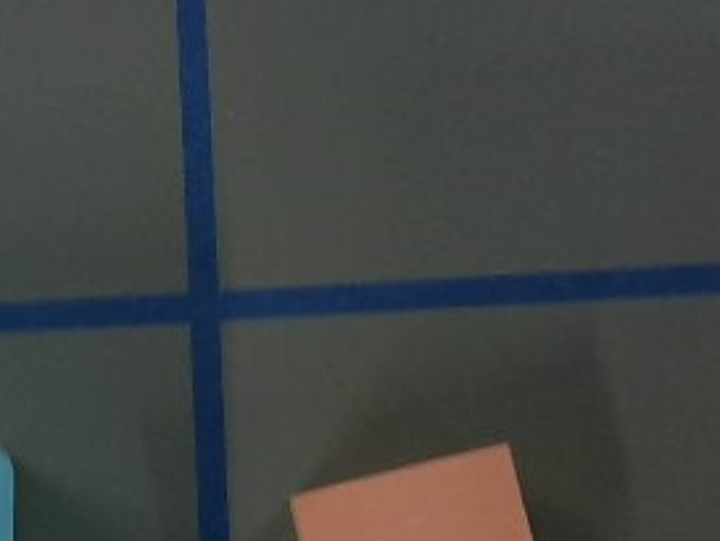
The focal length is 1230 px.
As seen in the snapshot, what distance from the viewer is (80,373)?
15.77 inches

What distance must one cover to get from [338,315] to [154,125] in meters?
0.090

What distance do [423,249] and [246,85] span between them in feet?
0.268

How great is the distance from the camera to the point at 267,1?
429mm

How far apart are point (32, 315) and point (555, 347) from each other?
174mm

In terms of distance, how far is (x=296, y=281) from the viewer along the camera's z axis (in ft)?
1.352

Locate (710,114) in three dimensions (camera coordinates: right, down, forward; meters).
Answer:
(0.115, -0.051, 0.433)

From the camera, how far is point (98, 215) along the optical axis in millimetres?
411

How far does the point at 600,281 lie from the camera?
420 mm

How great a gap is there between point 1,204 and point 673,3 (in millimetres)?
236

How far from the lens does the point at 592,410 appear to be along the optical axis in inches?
16.20

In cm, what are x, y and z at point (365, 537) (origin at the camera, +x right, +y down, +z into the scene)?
(0.2, 7.5, 34.2)

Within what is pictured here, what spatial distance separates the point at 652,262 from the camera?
0.422 metres

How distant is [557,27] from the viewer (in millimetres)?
435

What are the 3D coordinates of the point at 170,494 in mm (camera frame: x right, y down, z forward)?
(-62, 74, 395)

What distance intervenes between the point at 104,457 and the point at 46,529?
0.030 meters

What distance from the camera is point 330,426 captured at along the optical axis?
404mm

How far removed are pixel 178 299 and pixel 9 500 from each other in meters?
0.087
